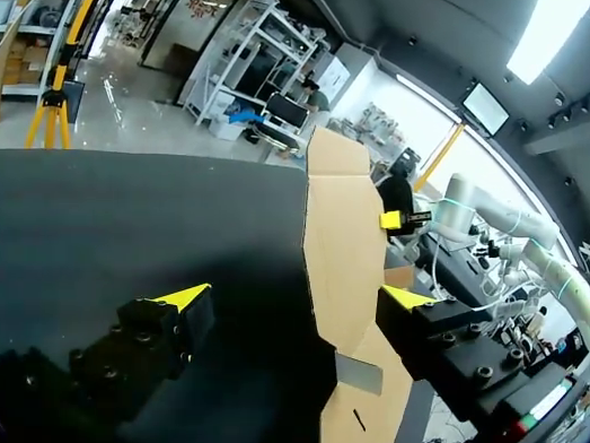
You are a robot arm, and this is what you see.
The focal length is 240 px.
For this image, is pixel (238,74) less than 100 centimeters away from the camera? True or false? false
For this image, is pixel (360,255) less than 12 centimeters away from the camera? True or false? false
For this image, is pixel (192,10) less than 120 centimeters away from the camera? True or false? false
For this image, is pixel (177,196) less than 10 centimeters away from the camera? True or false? false
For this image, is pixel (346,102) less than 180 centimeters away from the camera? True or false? false
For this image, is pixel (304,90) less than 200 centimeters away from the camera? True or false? false
